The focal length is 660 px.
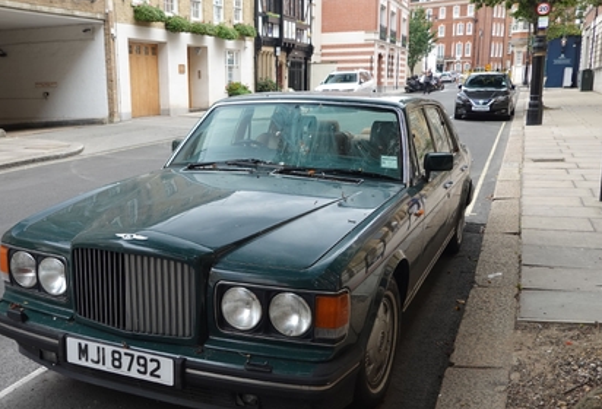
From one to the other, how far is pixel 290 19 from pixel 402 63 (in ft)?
109

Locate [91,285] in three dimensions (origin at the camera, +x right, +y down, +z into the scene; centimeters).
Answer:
(-94, 36, 286)

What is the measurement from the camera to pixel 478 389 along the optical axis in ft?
11.6

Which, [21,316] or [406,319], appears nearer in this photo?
[21,316]

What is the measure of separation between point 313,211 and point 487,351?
1534mm

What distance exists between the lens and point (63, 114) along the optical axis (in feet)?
79.1

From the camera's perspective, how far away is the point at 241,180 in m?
3.87

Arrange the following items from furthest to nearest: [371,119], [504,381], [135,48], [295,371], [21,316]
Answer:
[135,48] > [371,119] > [504,381] > [21,316] > [295,371]

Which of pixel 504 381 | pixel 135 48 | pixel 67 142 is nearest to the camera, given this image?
pixel 504 381

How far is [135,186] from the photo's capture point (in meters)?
3.89

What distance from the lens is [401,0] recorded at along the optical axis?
69.7 meters

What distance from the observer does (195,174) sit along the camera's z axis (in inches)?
162

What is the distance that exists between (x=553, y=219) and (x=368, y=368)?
4995 mm

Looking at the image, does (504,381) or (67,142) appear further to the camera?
(67,142)

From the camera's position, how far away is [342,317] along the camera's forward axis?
2695mm

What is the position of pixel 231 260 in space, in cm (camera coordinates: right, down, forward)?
(-29, 23, 270)

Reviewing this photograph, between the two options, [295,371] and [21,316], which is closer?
[295,371]

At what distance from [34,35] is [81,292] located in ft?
78.3

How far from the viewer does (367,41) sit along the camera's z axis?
2290 inches

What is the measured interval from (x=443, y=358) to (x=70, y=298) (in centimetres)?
227

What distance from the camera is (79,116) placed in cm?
2384

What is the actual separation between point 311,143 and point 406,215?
33.0 inches

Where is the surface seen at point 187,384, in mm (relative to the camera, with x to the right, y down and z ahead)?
(-467, 745, 2656)
